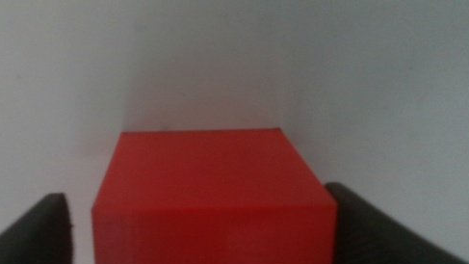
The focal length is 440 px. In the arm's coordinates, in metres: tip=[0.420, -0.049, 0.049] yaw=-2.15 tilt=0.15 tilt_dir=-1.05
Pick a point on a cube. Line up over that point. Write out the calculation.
Cube: pixel (212, 203)
Where the gripper would land: (197, 225)
Offset right in the picture ≈ 0.001 m
Offset up in the picture ≈ 0.016 m
Picture right, in the arm's axes = (cos(yaw), sin(yaw)) = (cos(-2.15), sin(-2.15)) = (-0.547, -0.837)
Picture up, in the arm's axes = (-sin(yaw), cos(yaw)) = (0.837, -0.547)
Move = offset right · picture right + offset up · picture up = 0.001 · (-0.547, -0.837) + 0.016 · (0.837, -0.547) = (0.013, -0.010) m
Target = tip + move = (0.420, -0.049) + (0.013, -0.010) = (0.433, -0.059) m
Distance to move = √(0.013² + (-0.010)²) = 0.016 m
Already lined up (within 0.02 m)? 0.016 < 0.02, so yes
